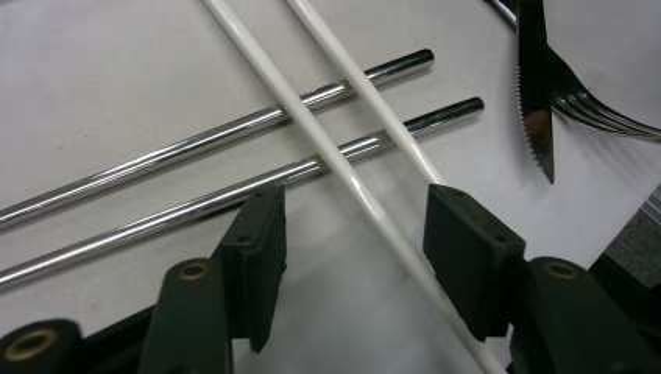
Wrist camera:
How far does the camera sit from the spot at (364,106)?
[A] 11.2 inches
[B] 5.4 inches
[B] 5.4 inches
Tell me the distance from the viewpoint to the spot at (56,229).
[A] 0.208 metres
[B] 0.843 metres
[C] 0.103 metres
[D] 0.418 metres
[C] 0.103 metres
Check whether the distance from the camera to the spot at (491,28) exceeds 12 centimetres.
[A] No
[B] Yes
[B] Yes
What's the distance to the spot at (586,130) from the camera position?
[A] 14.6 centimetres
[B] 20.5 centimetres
[A] 14.6 centimetres
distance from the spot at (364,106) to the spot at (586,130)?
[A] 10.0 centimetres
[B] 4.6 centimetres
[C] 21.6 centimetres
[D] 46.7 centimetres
[A] 10.0 centimetres
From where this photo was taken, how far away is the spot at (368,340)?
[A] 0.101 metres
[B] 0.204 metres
[A] 0.101 metres
